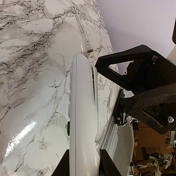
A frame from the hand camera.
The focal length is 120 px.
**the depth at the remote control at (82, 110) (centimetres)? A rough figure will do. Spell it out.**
Eight centimetres.

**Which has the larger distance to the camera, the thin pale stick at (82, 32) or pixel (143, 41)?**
Pixel (143, 41).

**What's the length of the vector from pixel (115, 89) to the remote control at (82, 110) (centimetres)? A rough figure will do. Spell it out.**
Forty-four centimetres.

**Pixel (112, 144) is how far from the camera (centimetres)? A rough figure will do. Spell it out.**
Thirty-eight centimetres.

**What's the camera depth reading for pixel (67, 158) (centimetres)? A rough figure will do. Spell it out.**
Seven centimetres.

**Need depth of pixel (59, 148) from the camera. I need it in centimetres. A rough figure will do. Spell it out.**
Seventeen centimetres.

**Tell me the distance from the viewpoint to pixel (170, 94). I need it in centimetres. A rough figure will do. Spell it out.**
Eight centimetres.

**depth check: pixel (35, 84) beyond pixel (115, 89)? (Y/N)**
N.

